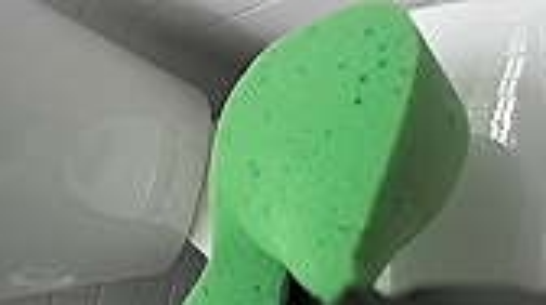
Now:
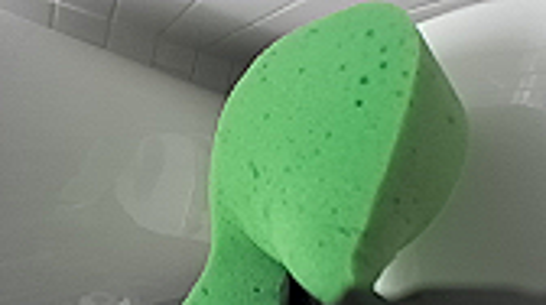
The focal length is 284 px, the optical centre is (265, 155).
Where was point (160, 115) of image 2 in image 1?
[132, 93]
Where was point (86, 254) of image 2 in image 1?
[40, 224]
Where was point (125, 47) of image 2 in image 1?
[95, 27]
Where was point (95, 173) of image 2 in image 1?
[60, 142]
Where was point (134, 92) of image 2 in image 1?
[108, 68]
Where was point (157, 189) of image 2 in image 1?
[122, 166]
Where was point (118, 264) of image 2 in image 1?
[73, 238]
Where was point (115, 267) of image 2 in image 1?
[70, 241]
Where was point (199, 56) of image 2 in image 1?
[171, 48]
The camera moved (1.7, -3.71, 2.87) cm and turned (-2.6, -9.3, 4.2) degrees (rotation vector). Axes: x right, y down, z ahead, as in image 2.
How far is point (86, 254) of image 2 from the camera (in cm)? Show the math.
Match in image 1: (40, 224)
Lens distortion: small
Corrected for the turn = (40, 224) rotated by (2.6, 9.3, -4.2) degrees = (113, 217)
Shift in y = 217 − 254 = -37 px
Pixels from centre = 217 − 155 = 62 px
Depth = (focal length × move down − pixels from centre × move ahead) / shift = (284 × (-3.71) − 62 × 2.87) / (-37) = (-1053.64 − 177.94) / (-37) = -1231.58 / (-37) = 33.3 cm
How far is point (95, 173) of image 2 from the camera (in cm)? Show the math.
Match in image 1: (60, 142)
Lens distortion: small
Corrected for the turn = (60, 142) rotated by (2.6, 9.3, -4.2) degrees = (122, 143)
Shift in y = 143 − 173 = -30 px
Pixels from centre = 143 − 155 = -12 px
Depth = (focal length × move down − pixels from centre × move ahead) / shift = (284 × (-3.71) − (-12) × 2.87) / (-30) = (-1053.64 − (-34.44)) / (-30) = -1019.2 / (-30) = 34.0 cm
